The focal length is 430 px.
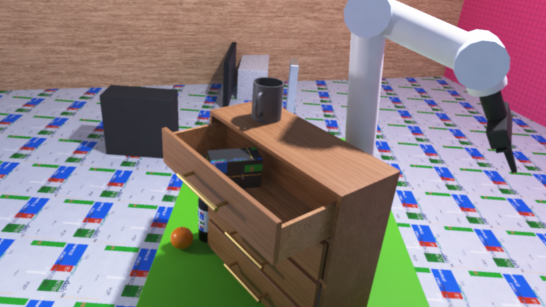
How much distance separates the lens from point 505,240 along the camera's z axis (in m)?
2.427

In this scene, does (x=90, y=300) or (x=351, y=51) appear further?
(x=90, y=300)

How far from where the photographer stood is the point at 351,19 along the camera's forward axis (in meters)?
0.955

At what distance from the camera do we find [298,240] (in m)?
0.779

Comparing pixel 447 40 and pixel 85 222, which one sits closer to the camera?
pixel 447 40

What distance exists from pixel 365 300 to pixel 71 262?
153.2cm

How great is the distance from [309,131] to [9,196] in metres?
2.148

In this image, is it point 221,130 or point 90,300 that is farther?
point 90,300

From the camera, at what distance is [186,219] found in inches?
54.52

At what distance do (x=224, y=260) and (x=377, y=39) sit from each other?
70.8 cm

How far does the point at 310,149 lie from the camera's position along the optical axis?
93.5 cm

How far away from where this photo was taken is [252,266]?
1.080m

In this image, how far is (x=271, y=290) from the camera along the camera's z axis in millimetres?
1036

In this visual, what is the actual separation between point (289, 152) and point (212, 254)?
494mm

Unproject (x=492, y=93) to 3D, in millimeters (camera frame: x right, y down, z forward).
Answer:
(467, -128, 916)

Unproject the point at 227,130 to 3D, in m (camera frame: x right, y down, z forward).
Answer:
(-0.119, -0.059, 1.116)

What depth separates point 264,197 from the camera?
94.1 centimetres

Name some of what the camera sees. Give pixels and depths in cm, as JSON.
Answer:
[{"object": "box", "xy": [239, 165], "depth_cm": 93.3}, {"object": "mug", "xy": [267, 100], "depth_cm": 101.0}]
